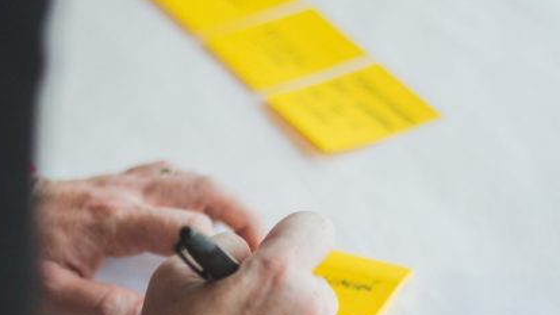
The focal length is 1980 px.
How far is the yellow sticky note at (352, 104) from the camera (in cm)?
124.3
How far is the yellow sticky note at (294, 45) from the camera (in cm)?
129.7
